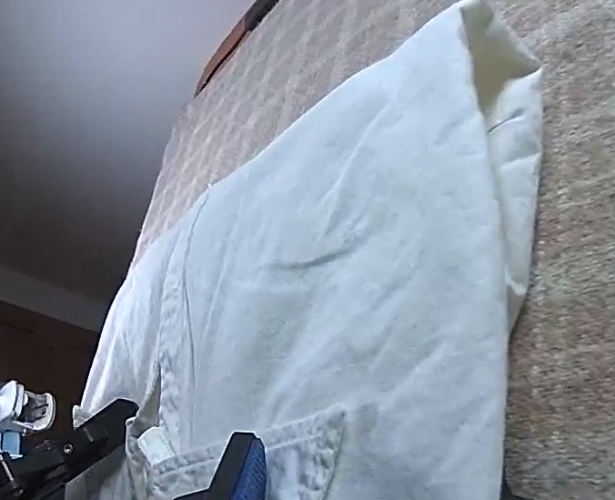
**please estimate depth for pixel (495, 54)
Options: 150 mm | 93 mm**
150 mm

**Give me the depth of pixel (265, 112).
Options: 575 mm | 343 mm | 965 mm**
343 mm

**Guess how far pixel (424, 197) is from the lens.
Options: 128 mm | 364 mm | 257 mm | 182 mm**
128 mm

